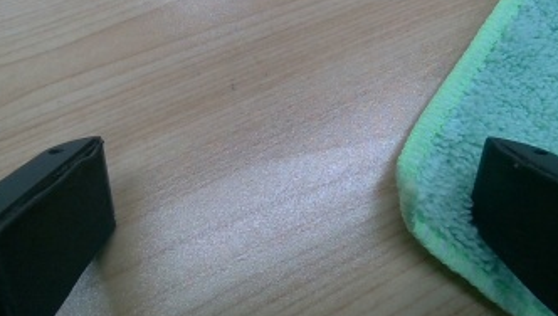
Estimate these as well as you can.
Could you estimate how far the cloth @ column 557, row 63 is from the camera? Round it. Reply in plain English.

Close to 4 inches.

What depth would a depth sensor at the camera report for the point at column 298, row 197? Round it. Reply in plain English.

4 inches.

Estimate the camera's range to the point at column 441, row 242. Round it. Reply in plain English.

Estimated at 3 inches.

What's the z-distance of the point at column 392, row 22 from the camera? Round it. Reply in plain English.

Maybe 5 inches.

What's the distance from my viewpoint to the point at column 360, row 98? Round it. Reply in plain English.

I'd estimate 4 inches.

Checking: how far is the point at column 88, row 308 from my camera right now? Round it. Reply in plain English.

Roughly 3 inches.

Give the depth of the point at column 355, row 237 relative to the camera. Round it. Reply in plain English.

The point at column 355, row 237 sits about 4 inches away.

